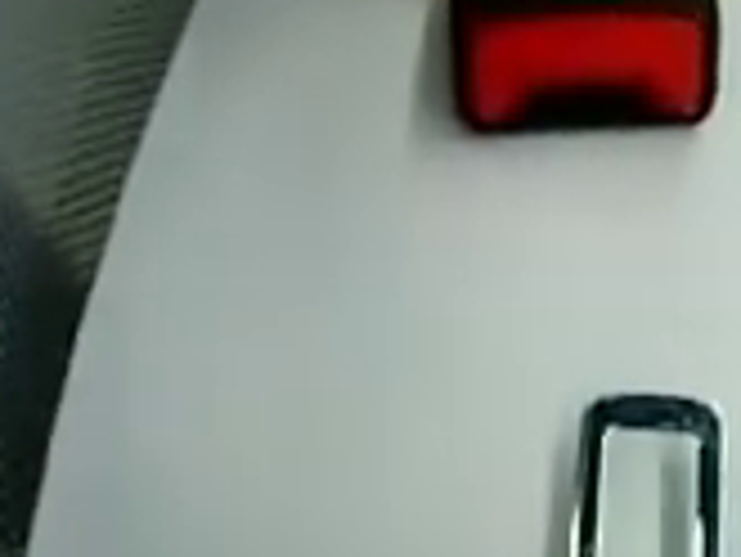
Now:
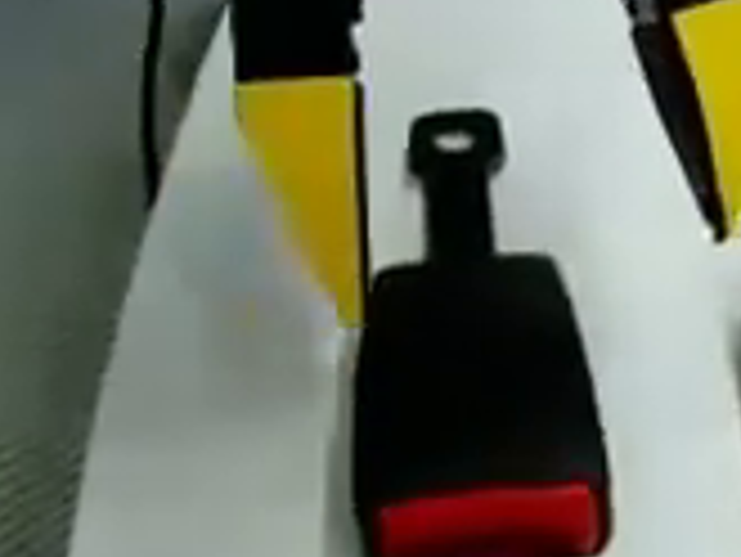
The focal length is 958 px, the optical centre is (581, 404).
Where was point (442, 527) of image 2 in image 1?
[540, 48]
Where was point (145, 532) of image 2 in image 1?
[234, 89]
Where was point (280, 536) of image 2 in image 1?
[373, 108]
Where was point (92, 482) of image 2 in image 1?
[185, 54]
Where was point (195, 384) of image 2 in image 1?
out of view
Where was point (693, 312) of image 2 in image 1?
out of view
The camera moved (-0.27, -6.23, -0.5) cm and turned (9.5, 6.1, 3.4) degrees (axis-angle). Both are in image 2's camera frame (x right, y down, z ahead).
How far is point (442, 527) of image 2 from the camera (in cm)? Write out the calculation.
In image 1: (540, 48)
Lens distortion: too large to triangulate
Depth by eye ≈ 18.0 cm
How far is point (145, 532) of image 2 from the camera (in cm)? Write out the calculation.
In image 1: (234, 89)
Lens distortion: too large to triangulate
Depth by eye ≈ 20.2 cm
